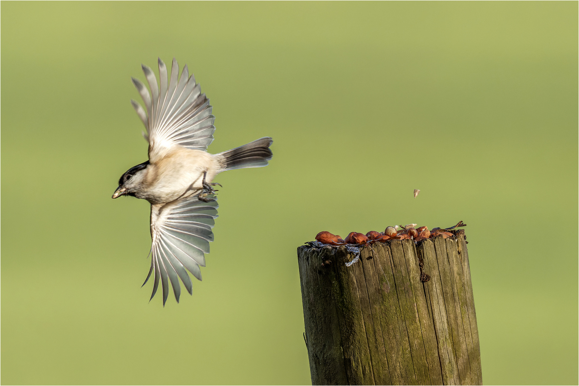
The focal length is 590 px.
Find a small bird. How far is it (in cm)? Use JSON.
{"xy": [180, 174], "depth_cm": 44.3}
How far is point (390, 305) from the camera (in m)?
0.323
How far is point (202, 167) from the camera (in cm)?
46.0
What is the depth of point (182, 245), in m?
0.488
